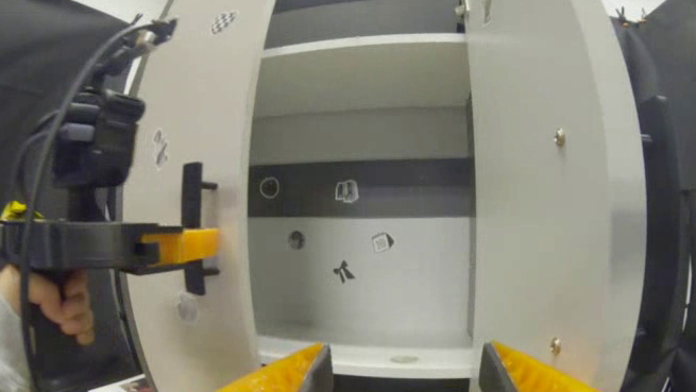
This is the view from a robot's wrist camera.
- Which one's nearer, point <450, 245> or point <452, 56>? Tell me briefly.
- That would be point <452, 56>.
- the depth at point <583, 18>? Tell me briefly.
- About 84 mm.
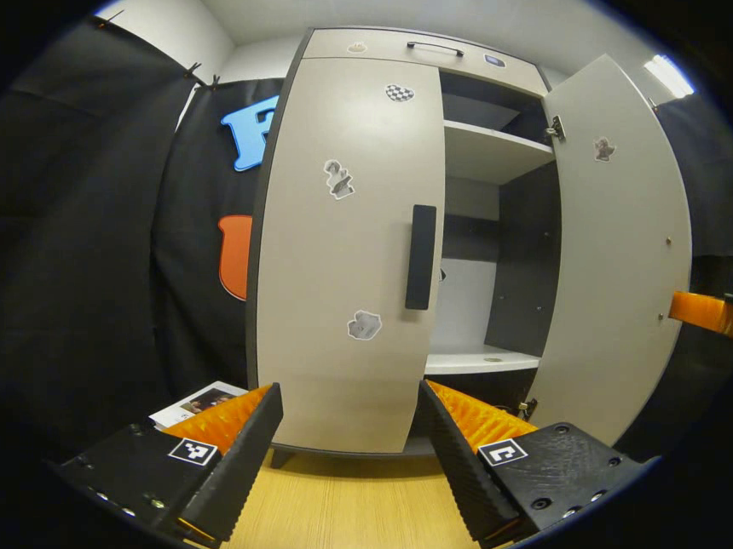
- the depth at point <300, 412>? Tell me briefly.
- About 387 mm.
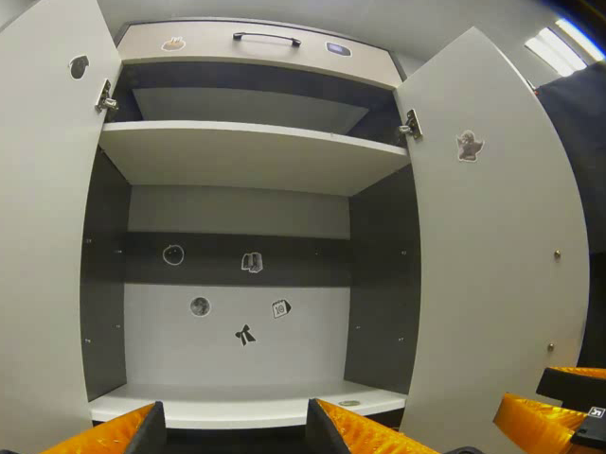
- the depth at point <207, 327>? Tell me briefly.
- About 569 mm.
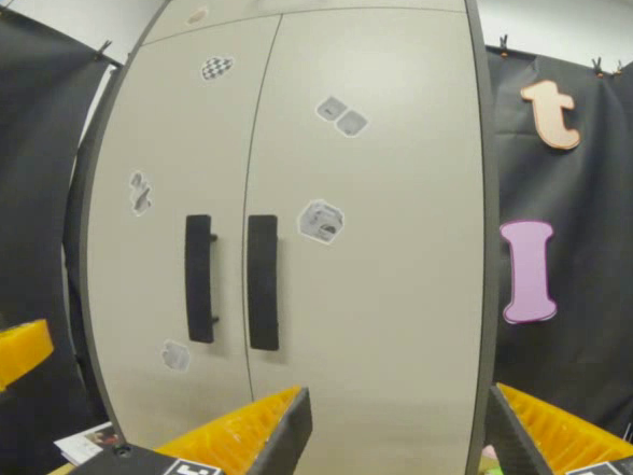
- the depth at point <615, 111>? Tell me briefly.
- About 773 mm.
